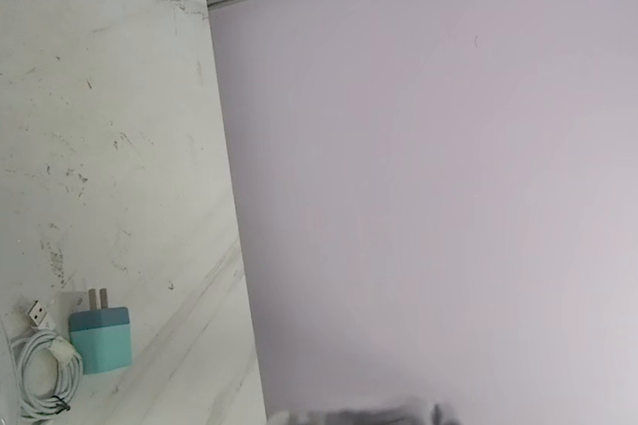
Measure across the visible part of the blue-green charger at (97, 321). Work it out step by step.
Actual span ≈ 6.5 cm
Edges: (94, 290), (104, 372)
Span in the image = √((104 − 94)² + (372 − 290)²) = 83 px
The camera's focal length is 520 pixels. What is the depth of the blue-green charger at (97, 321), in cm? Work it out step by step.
Depth = focal length × actual span ÷ span in the image = 520 × 6.5 ÷ 83 = 40.7 cm
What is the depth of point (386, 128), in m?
0.781
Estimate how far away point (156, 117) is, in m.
0.580
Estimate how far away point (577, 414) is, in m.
0.736
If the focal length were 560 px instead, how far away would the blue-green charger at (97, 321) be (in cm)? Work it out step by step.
Depth = focal length × actual span ÷ span in the image = 560 × 6.5 ÷ 83 = 43.9 cm
